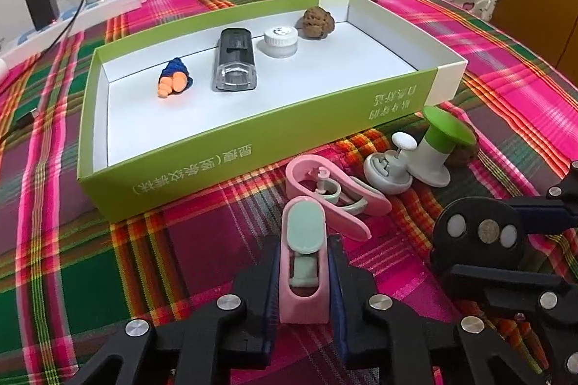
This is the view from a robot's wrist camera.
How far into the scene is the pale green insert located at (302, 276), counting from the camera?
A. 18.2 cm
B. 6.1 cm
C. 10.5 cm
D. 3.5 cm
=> C.
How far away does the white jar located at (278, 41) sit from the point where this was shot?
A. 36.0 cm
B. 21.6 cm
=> B.
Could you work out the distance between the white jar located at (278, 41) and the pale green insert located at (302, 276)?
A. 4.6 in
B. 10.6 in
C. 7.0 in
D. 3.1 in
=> C.
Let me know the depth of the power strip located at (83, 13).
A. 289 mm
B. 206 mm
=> A.
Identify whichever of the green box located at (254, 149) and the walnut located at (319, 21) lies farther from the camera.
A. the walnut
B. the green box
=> A.
